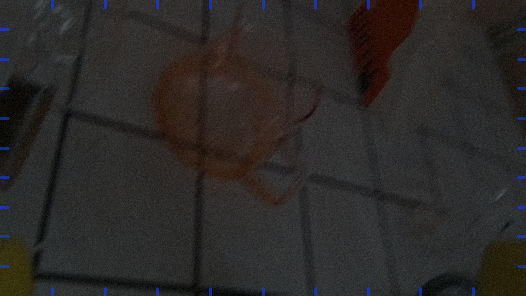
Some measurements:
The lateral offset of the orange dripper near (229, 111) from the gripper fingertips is 1.9 cm to the left.
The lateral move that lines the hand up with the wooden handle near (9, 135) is 10.9 cm to the left.
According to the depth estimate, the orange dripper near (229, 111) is 37.6 cm from the camera.
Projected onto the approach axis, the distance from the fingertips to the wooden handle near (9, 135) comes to 10.4 cm.
